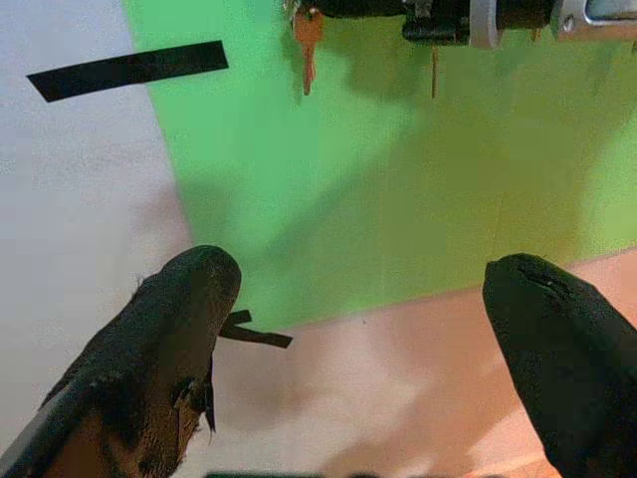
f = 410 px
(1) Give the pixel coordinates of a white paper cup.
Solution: I can't see the white paper cup here.
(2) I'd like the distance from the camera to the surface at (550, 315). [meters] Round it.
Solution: 0.07 m.
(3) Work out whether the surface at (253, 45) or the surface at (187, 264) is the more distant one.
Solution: The surface at (253, 45).
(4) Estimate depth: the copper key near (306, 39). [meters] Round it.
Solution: 0.24 m.
